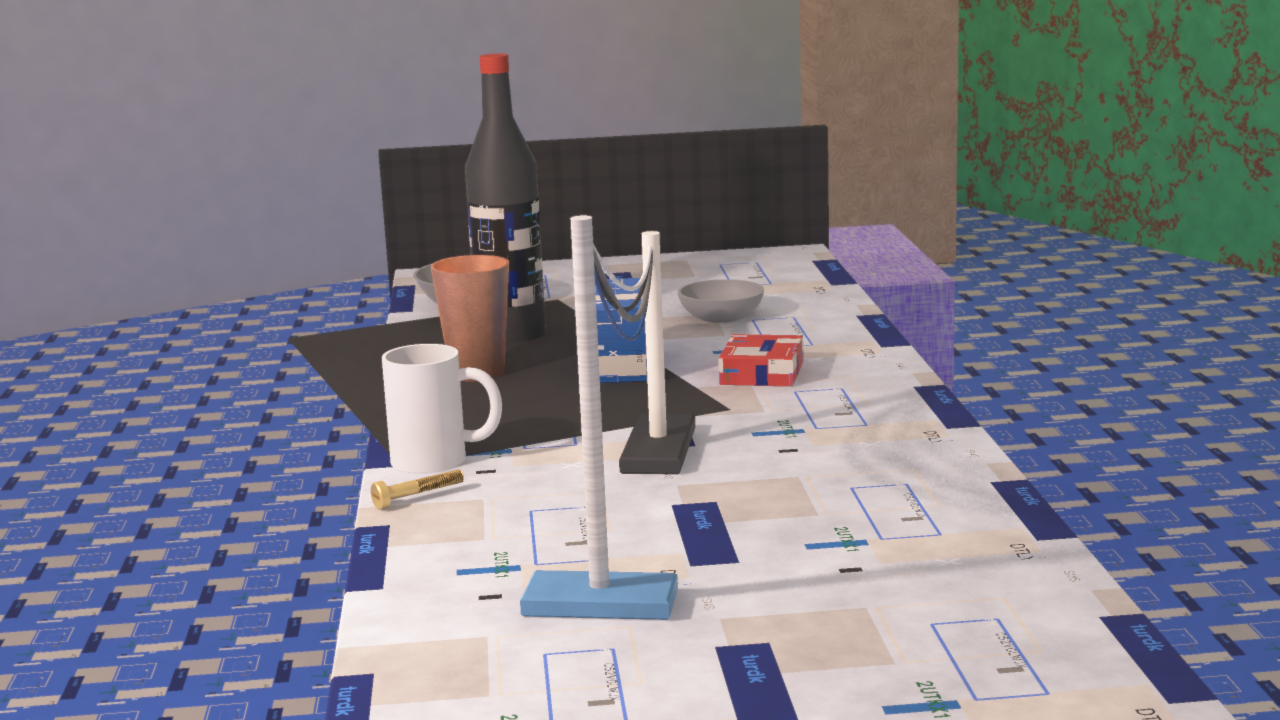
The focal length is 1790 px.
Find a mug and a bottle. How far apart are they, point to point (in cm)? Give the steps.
Mug: pixel (431, 407), depth ≈ 151.9 cm
Bottle: pixel (506, 202), depth ≈ 186.5 cm
Difference across the image ≈ 20.8 cm
Depth difference = 186.5 - 151.9 = 34.6 cm
Total distance = sqrt(difference across the image^2 + depth difference^2) = sqrt(20.8^2 + 34.6^2) = 40.4 cm
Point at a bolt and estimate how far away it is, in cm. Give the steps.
Position in the image: (412, 487)
Edges: (371, 497), (462, 474)
Apparent size = sqrt((462 - 371)^2 + (497 - 474)^2) = 94 px
Real size ≈ 8.1 cm
Distance = focal length * real size / apparent size = 1790 * 8.1 / 94 = 154.2 cm
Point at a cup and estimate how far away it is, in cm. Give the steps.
Position in the image: (474, 309)
Edges: (440, 317), (506, 317)
Apparent size = 506 - 440 = 66 px
Real size ≈ 6.5 cm
Distance = focal length * real size / apparent size = 1790 * 6.5 / 66 = 176.3 cm
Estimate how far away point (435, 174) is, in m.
2.244
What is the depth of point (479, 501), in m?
1.464
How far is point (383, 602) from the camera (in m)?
1.279
